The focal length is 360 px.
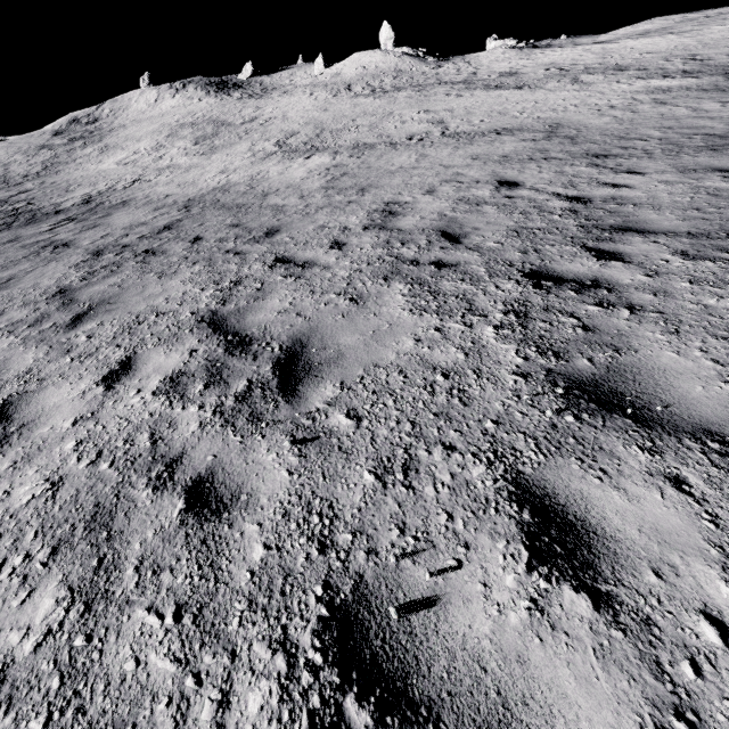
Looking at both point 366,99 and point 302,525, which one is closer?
point 302,525

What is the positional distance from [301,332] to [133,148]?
4506 cm

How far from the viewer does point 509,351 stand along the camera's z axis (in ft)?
10.3

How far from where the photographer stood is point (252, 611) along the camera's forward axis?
1.70 meters

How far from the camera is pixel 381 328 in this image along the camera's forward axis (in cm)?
379

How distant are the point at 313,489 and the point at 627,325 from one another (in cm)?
301

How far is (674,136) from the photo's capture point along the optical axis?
33.5ft

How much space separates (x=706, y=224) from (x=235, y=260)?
7.25 meters

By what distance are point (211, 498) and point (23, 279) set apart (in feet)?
28.9

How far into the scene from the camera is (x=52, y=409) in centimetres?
342

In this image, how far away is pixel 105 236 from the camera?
10.5 m

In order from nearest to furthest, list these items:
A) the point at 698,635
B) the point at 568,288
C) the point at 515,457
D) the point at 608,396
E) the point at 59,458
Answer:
1. the point at 698,635
2. the point at 515,457
3. the point at 608,396
4. the point at 59,458
5. the point at 568,288

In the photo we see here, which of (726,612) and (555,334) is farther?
(555,334)

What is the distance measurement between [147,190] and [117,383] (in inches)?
765

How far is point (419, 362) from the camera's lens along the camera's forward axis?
317 cm

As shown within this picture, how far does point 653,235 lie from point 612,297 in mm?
2176

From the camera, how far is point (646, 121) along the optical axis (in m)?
12.6

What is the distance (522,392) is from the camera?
268 cm

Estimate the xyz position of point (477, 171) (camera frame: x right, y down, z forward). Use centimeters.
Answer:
(326, -555, 1047)

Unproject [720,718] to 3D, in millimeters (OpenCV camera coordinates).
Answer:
(1184, 1176, 1212)

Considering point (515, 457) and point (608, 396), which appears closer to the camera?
point (515, 457)

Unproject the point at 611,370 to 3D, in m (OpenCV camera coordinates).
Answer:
(1.85, 0.05, 2.74)

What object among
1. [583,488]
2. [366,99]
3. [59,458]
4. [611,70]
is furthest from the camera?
[366,99]
